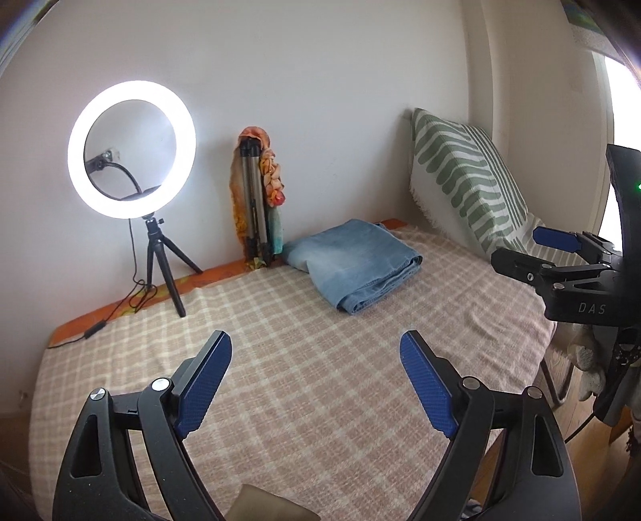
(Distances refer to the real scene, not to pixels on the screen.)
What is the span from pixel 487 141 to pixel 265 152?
1.018m

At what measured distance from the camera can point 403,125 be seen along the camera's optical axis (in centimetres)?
71.7

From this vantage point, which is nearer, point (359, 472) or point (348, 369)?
point (359, 472)

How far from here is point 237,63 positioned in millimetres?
395

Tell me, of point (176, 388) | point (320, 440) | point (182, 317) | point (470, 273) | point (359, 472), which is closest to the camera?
point (176, 388)

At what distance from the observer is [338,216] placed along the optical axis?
29.57 inches

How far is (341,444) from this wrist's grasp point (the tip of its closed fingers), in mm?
210

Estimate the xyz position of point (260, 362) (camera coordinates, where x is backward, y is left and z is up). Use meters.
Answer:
(-0.353, 0.085, -0.147)

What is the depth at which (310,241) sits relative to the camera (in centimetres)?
60.4

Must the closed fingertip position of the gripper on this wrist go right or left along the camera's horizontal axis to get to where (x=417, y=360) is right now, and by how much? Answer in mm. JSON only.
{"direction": "right", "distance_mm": 42}

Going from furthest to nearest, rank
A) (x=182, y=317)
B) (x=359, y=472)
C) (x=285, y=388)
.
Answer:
(x=182, y=317)
(x=285, y=388)
(x=359, y=472)

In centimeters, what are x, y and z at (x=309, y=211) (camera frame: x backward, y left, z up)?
(-69.1, 1.7, 15.8)

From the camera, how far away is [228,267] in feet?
1.980

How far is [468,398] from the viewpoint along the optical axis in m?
0.061

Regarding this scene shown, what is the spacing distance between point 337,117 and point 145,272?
64.5cm

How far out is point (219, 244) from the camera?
589 millimetres

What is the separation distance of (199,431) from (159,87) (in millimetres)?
511

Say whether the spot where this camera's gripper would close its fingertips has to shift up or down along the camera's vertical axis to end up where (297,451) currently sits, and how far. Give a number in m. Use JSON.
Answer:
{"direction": "down", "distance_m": 0.184}

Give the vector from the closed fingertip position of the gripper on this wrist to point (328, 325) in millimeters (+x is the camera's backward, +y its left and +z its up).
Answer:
(-291, -22, -66)

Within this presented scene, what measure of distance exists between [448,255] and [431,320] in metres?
0.296

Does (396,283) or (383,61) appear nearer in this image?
(396,283)

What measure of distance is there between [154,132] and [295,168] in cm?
36.5

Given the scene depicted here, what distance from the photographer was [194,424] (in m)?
0.065

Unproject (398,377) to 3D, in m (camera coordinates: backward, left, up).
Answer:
(-0.317, -0.119, -0.160)

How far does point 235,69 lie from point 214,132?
161mm

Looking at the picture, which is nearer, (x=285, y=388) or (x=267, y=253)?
(x=285, y=388)

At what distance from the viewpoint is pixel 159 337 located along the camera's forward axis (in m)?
0.389
